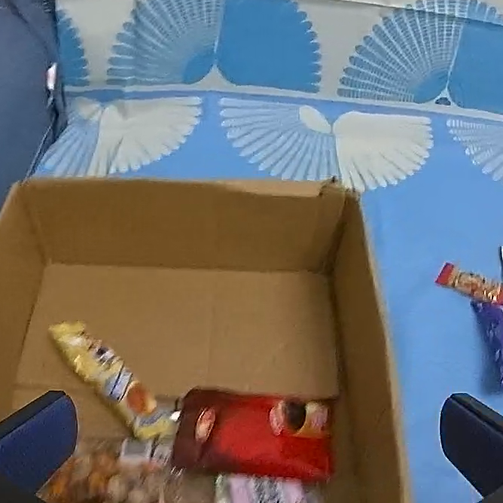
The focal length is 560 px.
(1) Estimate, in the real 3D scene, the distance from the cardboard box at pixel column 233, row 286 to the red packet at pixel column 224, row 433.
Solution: 15 cm
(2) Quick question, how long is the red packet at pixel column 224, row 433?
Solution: 11 cm
